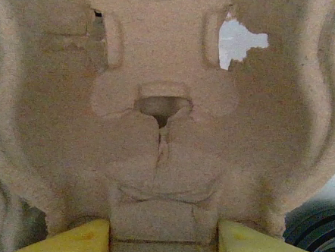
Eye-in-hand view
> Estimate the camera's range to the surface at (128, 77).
10.3 centimeters.
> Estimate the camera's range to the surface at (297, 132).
8.3 centimeters.
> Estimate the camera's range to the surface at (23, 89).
8.0 centimeters.
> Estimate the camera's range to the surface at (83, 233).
8.0 centimeters.
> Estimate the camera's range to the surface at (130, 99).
10.5 centimeters.
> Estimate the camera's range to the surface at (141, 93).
10.5 centimeters.
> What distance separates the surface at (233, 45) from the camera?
20.2 centimeters.
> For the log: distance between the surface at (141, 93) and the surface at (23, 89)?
3.9 centimeters.
